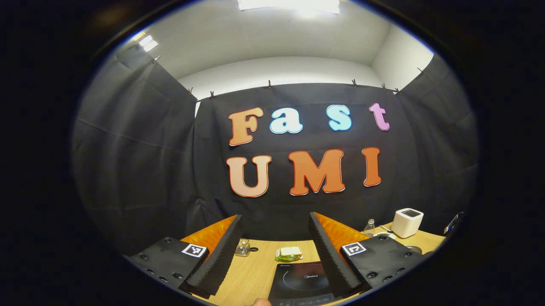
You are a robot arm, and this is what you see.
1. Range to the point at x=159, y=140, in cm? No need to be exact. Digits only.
58
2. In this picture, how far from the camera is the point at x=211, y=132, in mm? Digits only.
995
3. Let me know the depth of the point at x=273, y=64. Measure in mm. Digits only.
1650
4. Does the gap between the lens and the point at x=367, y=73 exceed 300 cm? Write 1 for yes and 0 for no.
0
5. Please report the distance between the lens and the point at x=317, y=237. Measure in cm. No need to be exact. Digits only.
10
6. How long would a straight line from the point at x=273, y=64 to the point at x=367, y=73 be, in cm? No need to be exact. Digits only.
154
